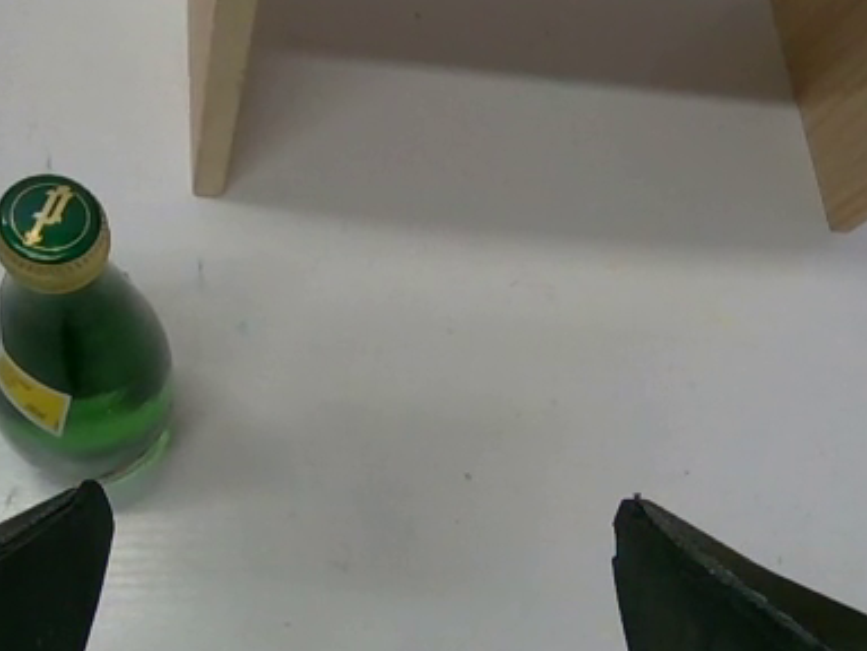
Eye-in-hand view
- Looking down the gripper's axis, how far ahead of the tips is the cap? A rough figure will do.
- roughly 9 centimeters
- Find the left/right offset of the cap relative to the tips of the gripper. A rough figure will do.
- left 8 centimeters
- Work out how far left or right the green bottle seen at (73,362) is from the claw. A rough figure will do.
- left 9 centimeters
